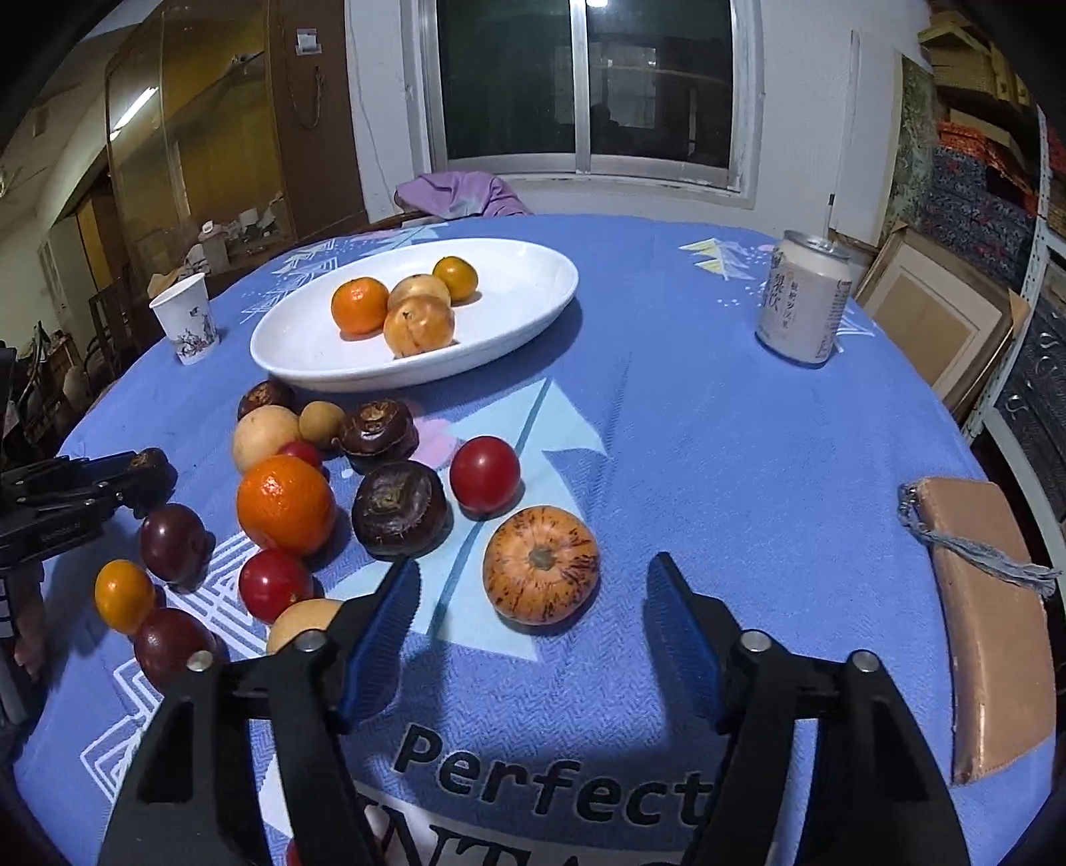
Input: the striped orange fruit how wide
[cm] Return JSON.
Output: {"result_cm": 3.8}
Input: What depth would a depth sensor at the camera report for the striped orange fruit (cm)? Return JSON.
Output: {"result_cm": 12.3}
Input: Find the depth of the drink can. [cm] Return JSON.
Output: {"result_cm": 22.1}
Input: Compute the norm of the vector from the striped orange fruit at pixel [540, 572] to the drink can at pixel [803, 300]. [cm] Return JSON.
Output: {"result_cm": 24.8}
